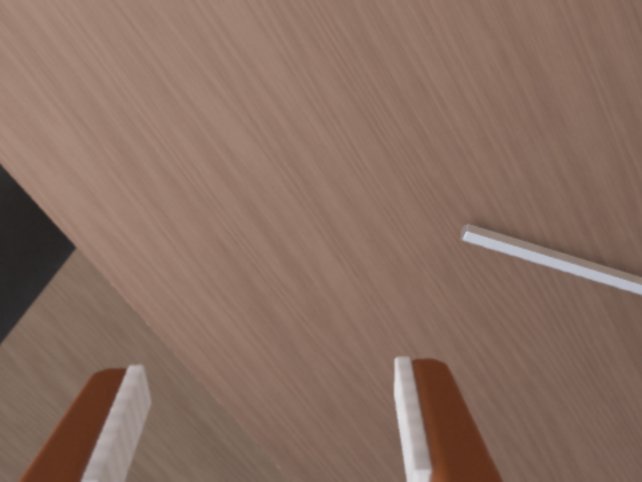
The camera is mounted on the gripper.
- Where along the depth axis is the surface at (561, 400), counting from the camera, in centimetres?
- roughly 26.3 centimetres
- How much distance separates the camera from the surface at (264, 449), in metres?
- roughly 0.282 metres
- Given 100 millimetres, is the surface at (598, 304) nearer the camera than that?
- nope
